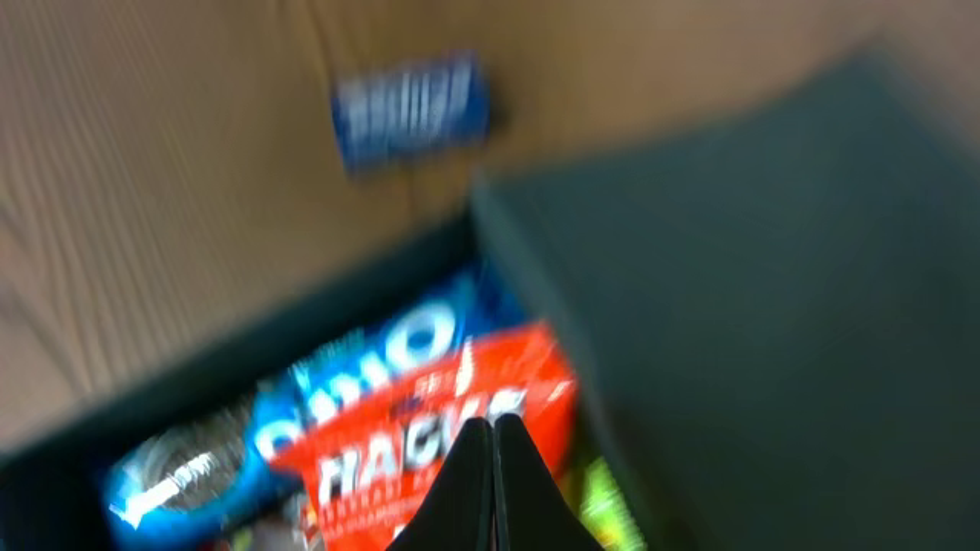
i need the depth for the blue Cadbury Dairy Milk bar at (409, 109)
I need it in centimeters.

The depth is 24.2cm.

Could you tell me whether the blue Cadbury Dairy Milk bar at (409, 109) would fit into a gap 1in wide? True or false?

False

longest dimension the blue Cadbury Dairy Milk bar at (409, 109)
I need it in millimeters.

I'd say 76mm.

